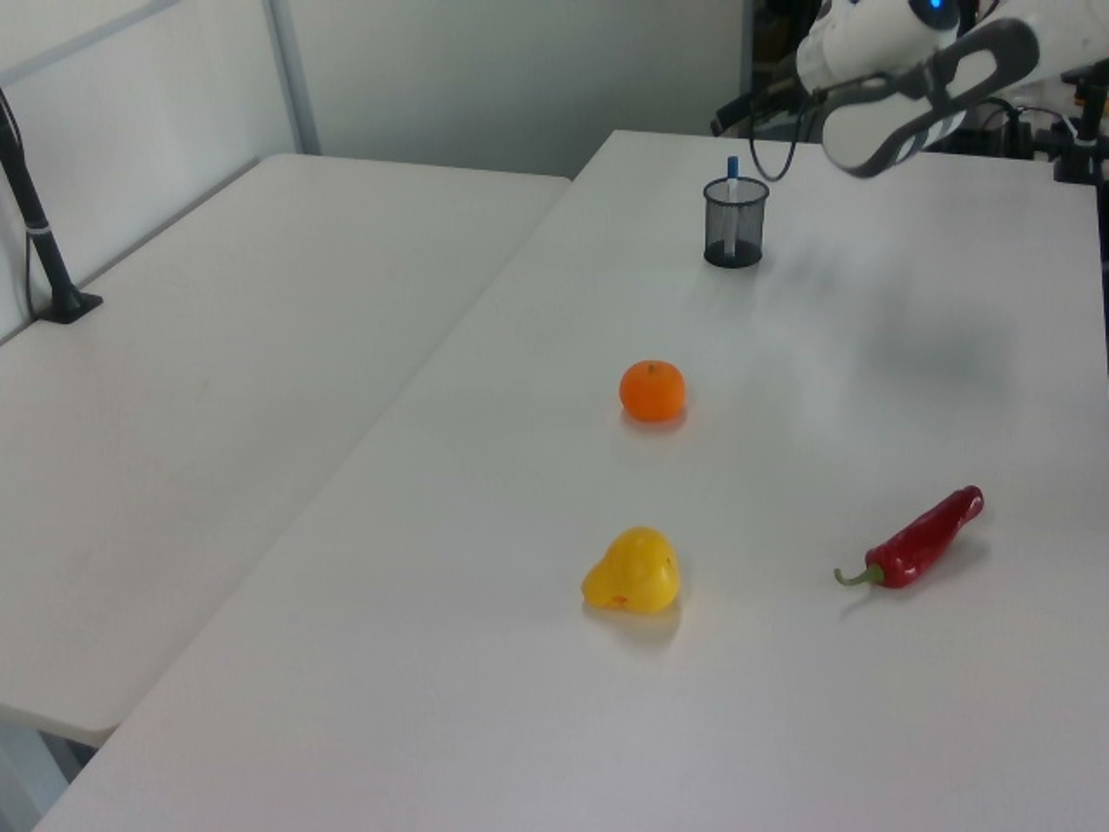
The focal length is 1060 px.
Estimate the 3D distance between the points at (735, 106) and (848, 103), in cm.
22.2
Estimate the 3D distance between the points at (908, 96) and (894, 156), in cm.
7.2
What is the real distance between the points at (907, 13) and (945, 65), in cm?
11.2
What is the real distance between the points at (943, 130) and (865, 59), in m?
0.117
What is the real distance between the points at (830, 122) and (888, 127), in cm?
6.7
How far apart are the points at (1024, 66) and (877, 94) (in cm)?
15.0
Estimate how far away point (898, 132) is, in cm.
109.5
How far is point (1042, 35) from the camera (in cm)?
97.2
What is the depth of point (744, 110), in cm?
131.3
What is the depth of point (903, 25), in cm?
111.6
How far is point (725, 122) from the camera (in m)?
1.345
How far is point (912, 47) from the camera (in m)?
1.133
